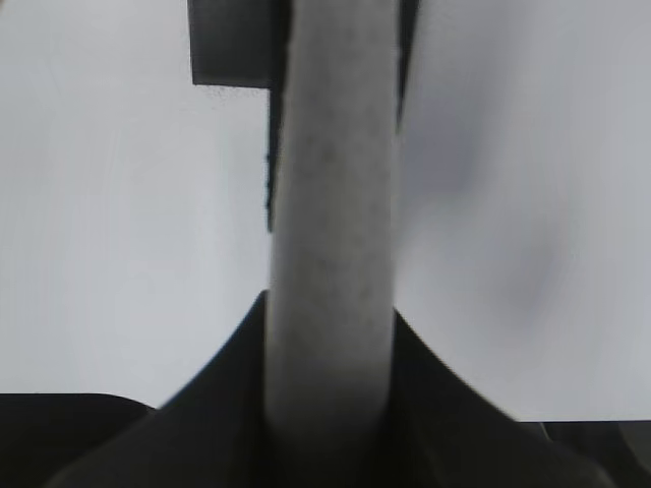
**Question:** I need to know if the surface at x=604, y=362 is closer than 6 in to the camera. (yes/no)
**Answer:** No

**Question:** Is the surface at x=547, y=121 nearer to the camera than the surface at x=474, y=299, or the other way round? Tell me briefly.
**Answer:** The surface at x=547, y=121, by the look of it.

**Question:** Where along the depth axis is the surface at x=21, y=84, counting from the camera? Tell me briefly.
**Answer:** 7.1 in or so.

